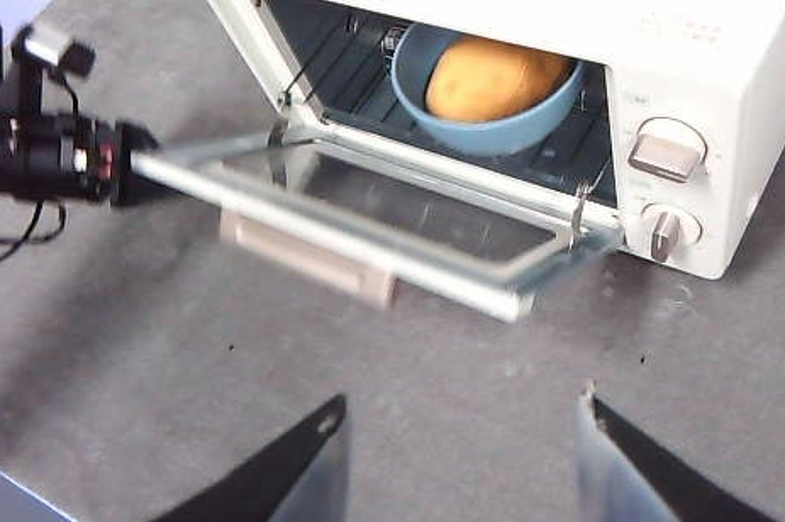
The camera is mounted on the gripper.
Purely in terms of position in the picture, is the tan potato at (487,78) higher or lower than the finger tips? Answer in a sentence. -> The tan potato at (487,78) is higher in the picture.
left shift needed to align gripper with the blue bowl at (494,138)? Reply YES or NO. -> NO
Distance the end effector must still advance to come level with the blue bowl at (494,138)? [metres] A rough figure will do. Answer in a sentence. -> Along the tool axis, the blue bowl at (494,138) sits beyond the tool tip by 0.34 metres.
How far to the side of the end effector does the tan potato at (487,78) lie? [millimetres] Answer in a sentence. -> The left/right gap between the gripper fingers and the tan potato at (487,78) measures 14 millimetres right.
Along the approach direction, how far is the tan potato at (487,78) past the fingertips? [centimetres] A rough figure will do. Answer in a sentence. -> Along the gripper's pointing direction, the tan potato at (487,78) lies ahead of the fingertips by 34 centimetres.
